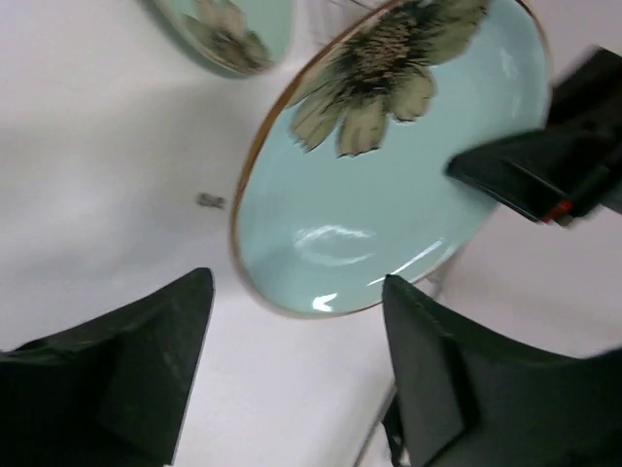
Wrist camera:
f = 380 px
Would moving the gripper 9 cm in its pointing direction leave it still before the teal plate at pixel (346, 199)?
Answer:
No.
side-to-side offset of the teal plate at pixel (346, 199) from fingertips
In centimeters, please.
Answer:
Approximately 2.4 cm right.
